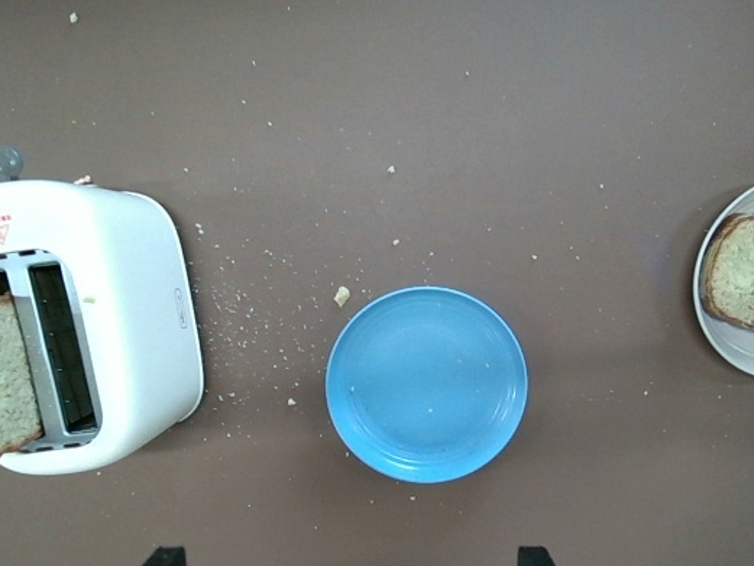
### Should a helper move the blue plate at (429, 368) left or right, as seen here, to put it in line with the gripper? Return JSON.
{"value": "left"}

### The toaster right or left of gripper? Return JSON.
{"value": "left"}

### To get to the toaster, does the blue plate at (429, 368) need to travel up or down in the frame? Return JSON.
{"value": "up"}

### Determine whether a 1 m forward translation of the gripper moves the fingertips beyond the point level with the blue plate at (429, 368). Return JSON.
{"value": true}

